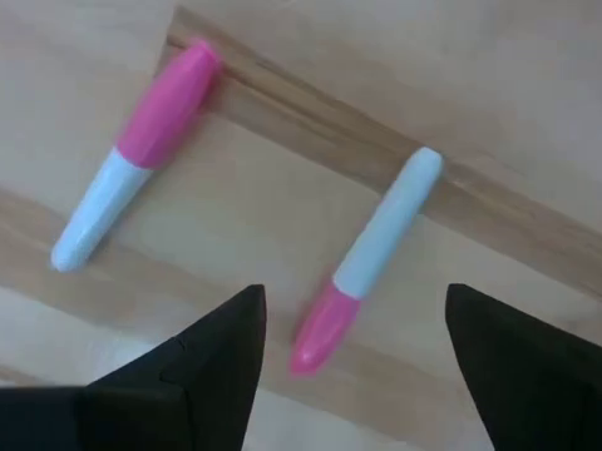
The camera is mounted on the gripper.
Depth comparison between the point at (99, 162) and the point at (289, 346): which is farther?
the point at (289, 346)
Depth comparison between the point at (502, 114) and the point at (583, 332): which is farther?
the point at (583, 332)
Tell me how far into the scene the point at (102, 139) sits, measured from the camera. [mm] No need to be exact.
125 millimeters
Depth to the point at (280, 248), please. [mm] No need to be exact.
134 millimeters
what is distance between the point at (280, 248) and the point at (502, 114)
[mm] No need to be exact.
78 millimeters
